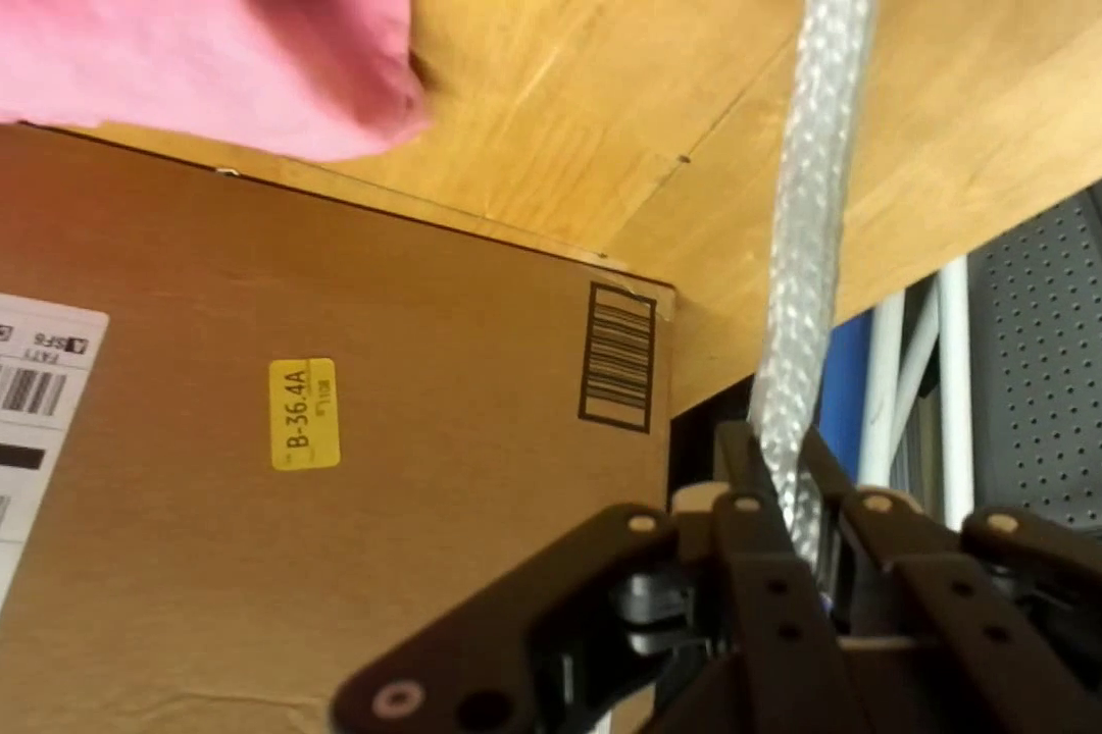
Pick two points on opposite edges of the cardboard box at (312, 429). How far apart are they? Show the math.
Physical size ≈ 24.9 cm
Opposite edges: (70, 429), (666, 429)
Apparent size = 666 - 70 = 596 px
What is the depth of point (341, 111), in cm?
22.5
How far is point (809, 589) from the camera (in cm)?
9.7
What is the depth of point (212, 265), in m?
0.32
